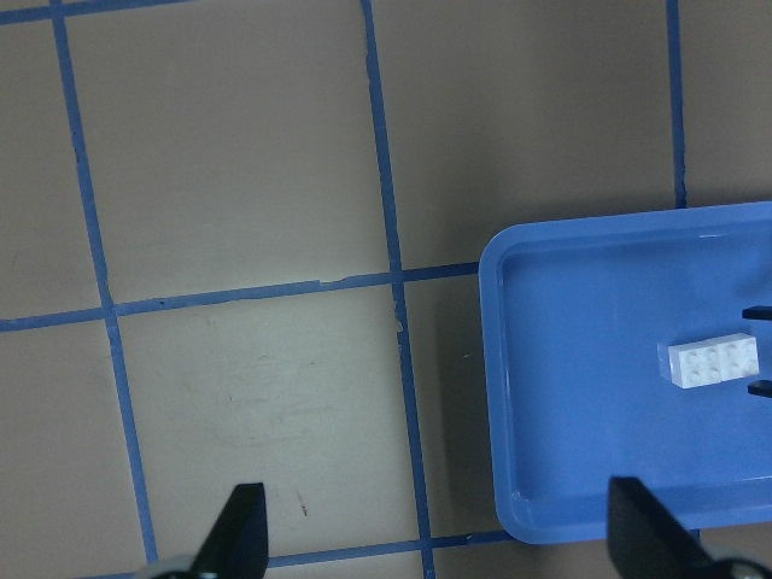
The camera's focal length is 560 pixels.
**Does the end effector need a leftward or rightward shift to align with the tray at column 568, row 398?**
right

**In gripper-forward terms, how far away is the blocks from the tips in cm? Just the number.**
29.9

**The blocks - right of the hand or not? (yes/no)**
yes

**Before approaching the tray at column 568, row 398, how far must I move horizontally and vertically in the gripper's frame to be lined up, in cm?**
13.9 right, 7.0 down

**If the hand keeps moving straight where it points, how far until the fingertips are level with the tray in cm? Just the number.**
31.5

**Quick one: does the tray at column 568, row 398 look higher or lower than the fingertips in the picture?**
higher

